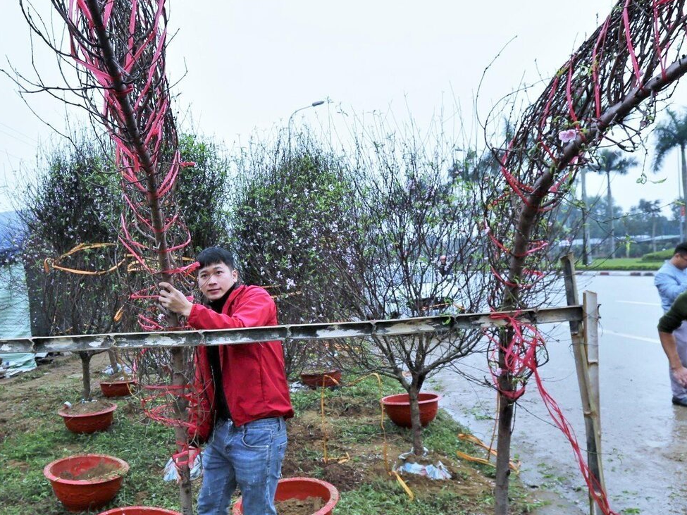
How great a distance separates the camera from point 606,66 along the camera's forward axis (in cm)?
263

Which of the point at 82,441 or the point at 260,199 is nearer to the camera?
the point at 82,441

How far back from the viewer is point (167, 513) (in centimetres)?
339

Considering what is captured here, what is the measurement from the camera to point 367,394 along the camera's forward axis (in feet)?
25.8

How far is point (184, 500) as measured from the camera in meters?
2.79

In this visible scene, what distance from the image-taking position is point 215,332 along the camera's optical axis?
7.82 feet

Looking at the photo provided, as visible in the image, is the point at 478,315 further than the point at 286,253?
No

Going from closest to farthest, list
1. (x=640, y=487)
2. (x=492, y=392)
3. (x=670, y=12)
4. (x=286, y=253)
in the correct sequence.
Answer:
(x=670, y=12), (x=640, y=487), (x=286, y=253), (x=492, y=392)

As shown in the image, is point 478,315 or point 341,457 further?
point 341,457

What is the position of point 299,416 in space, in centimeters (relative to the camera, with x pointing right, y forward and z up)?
(-53, 666, -181)

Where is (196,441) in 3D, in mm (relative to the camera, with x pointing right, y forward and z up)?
(-738, 2817, -920)

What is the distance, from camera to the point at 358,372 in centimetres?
550

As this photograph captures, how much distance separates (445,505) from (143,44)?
3.66 m

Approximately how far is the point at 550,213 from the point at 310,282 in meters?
3.81

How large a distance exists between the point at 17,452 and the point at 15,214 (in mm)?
6045

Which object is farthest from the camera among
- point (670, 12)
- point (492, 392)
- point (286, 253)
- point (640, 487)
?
point (492, 392)

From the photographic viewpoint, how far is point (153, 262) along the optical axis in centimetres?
364

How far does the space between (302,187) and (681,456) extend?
463 cm

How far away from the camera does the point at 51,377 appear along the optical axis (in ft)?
31.2

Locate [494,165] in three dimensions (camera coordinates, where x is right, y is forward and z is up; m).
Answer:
(0.92, 4.17, 0.58)

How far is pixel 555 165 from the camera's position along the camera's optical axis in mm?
2571

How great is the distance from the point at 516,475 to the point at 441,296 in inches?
62.6

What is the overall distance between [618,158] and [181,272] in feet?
7.32
